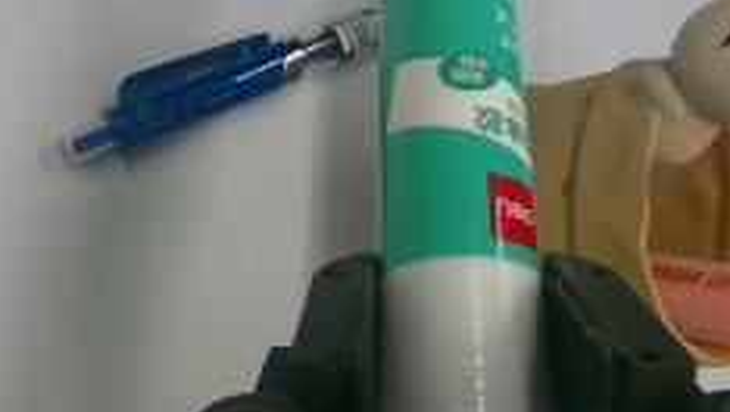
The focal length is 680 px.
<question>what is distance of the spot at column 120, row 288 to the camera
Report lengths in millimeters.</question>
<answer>about 154 millimeters</answer>
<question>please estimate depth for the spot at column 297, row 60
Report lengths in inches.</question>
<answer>about 7.0 inches</answer>
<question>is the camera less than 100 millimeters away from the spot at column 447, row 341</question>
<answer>yes</answer>
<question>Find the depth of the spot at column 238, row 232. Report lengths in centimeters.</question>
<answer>about 17.2 centimeters</answer>
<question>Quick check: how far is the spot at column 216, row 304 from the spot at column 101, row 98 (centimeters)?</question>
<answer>about 5.4 centimeters</answer>
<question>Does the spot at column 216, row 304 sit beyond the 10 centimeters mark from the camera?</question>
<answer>yes</answer>
